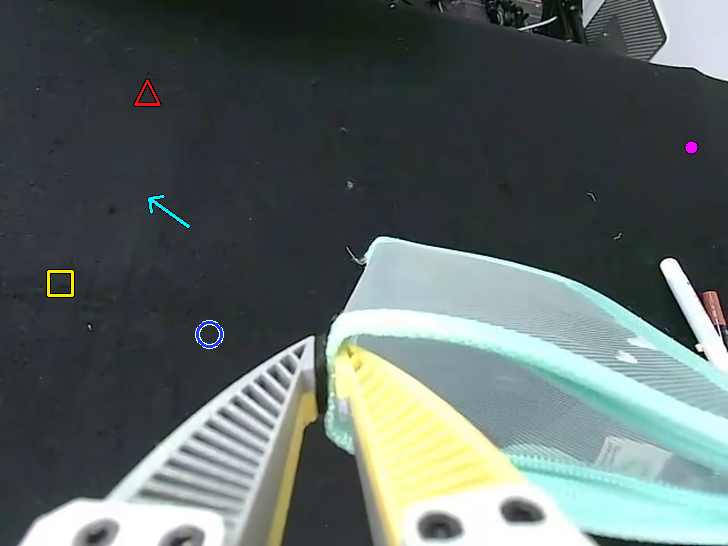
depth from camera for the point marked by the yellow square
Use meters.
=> 0.271 m.
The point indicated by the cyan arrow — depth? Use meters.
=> 0.298 m.
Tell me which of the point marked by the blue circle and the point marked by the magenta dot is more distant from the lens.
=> The point marked by the magenta dot.
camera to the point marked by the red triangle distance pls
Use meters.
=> 0.324 m.
